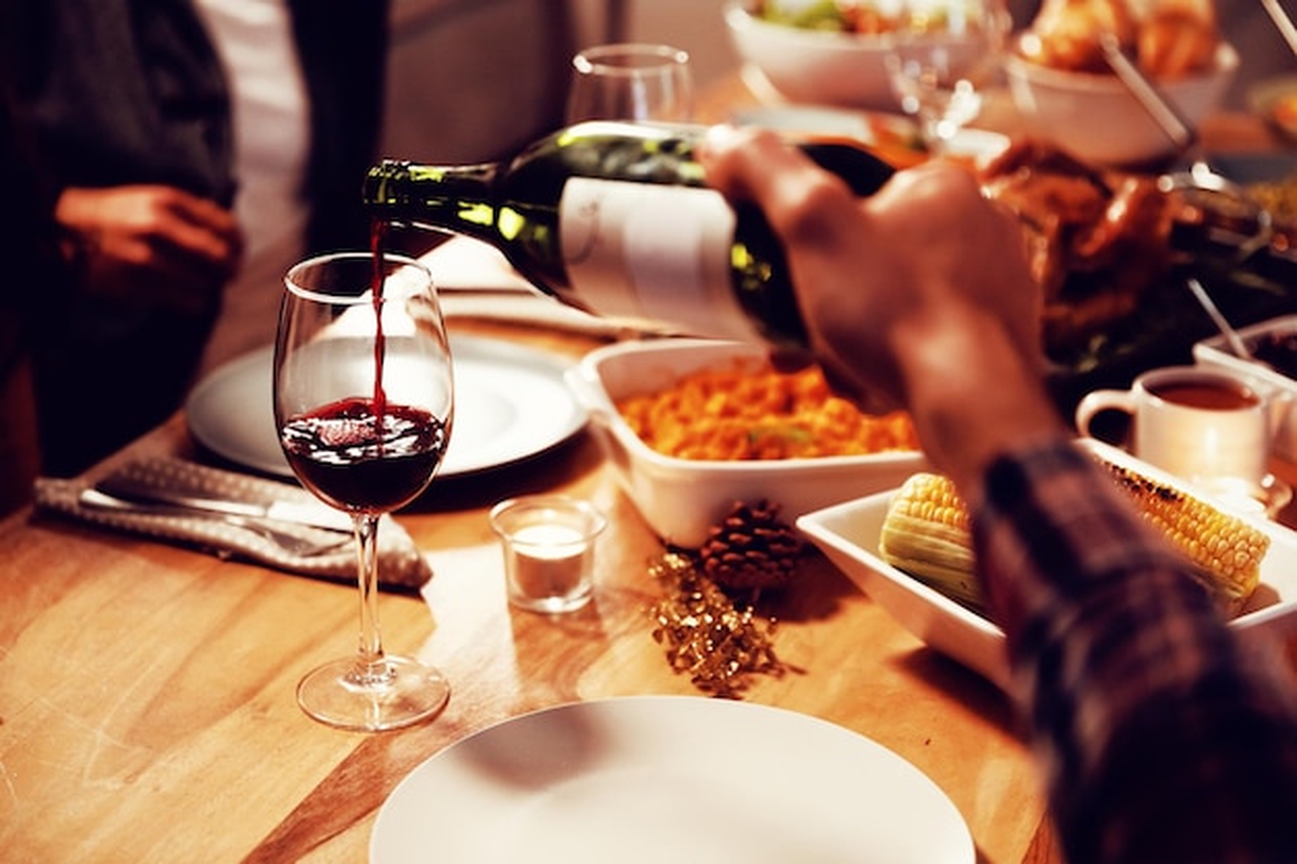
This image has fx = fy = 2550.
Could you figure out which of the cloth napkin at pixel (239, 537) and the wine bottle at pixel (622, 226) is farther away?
The cloth napkin, I'd say.
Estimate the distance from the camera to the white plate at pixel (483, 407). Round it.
Roughly 1.7 m from the viewpoint.
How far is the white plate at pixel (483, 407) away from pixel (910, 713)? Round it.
Around 0.5 m, point to point.
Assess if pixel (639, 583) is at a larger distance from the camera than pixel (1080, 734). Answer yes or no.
Yes
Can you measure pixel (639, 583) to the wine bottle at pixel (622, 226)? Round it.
I'd say 0.4 m.
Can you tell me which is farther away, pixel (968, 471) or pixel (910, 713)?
Pixel (910, 713) is deeper.
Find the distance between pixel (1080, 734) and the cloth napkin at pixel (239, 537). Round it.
Approximately 0.7 m.
